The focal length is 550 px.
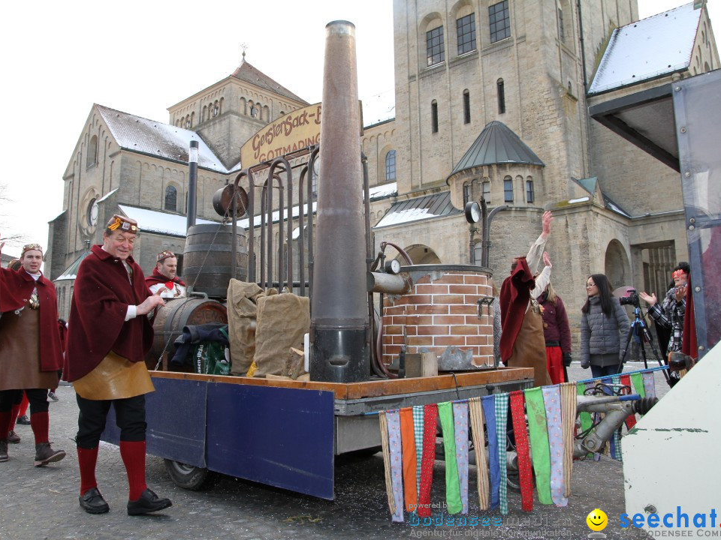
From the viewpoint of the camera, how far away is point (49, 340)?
5.04 meters

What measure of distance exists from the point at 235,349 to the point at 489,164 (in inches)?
738

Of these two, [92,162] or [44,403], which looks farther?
[92,162]

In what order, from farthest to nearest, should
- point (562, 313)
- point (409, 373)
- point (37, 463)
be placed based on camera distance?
point (562, 313)
point (37, 463)
point (409, 373)

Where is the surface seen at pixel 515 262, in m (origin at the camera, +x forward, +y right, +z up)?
(4.71, 1.32, 0.07)

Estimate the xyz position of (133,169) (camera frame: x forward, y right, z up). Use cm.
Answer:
(3676, -1522, 676)

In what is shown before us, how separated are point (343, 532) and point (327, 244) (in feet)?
5.73

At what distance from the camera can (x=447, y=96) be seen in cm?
2537

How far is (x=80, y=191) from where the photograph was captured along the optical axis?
39897 mm

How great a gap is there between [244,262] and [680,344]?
4376 millimetres

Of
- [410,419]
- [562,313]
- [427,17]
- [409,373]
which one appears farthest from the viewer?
[427,17]

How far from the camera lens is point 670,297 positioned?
17.9ft

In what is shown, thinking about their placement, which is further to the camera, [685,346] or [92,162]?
[92,162]

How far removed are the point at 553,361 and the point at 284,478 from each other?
435 cm

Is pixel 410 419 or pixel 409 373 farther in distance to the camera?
pixel 409 373

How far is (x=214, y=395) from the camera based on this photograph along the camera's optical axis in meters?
3.74

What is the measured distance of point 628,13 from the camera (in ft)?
95.2

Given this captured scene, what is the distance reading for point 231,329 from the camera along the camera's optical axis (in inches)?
170

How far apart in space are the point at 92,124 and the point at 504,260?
3333 cm

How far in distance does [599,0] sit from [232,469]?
29.7 metres

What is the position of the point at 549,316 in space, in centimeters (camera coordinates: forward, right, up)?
(653, 223, -56)

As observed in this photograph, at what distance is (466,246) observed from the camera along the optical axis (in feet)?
71.4

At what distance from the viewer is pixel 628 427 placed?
3.85m
